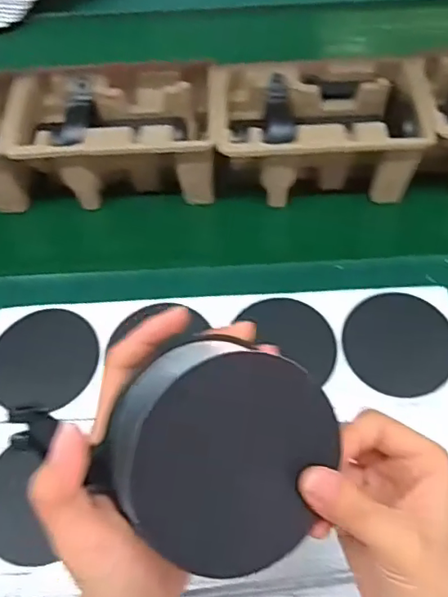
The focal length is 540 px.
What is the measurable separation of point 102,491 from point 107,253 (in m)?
0.520

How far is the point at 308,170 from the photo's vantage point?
0.631 meters

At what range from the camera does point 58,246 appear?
2.350 ft

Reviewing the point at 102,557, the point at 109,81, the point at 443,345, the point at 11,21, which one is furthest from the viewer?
the point at 11,21

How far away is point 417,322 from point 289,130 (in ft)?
0.832

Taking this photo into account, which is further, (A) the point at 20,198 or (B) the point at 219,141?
(A) the point at 20,198

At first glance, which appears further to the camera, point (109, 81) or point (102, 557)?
point (109, 81)

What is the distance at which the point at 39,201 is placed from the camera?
67.8cm

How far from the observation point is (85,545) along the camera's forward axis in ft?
0.720

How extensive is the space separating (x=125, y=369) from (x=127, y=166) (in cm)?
40.4

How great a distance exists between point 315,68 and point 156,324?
48.2 cm

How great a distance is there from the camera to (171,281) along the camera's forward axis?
1.868 ft

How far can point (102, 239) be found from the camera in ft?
2.351

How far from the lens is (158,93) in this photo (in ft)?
2.040

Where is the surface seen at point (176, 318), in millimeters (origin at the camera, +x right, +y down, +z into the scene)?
(-22, 9, 255)

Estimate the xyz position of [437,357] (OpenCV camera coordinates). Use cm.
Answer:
(18.2, 5.0, 45.5)

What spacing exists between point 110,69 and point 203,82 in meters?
0.111

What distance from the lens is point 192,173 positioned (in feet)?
1.985

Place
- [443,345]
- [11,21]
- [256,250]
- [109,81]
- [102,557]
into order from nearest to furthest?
1. [102,557]
2. [443,345]
3. [109,81]
4. [256,250]
5. [11,21]

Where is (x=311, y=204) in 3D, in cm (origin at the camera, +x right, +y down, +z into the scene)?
(11.2, -11.9, 67.3)

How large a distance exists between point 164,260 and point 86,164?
18.1cm

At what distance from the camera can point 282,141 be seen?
56.3 cm
